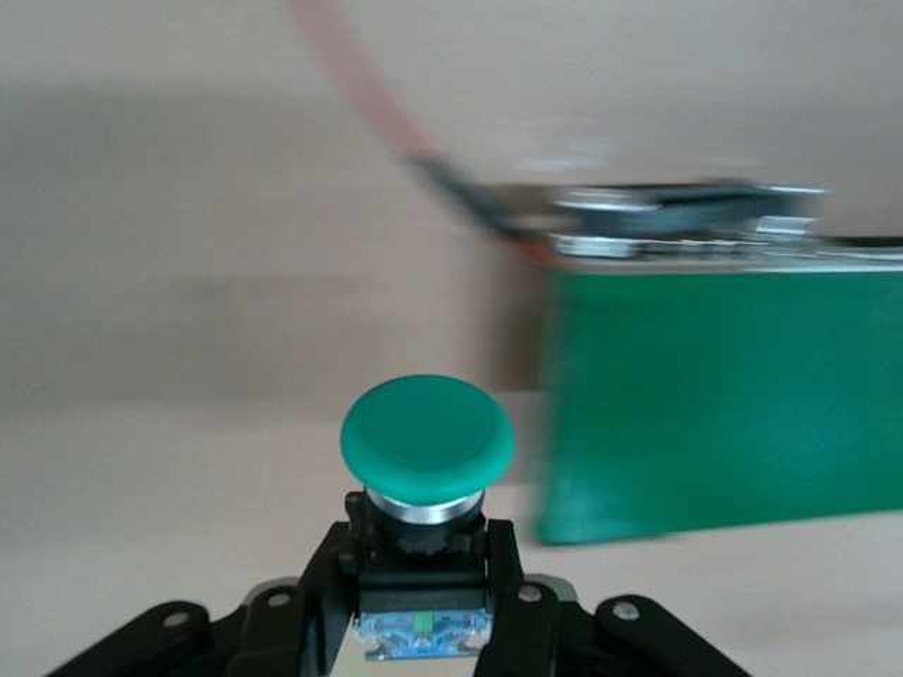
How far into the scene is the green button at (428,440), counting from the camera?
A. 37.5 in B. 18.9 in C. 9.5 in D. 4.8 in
D
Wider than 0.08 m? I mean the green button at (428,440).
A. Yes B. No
B
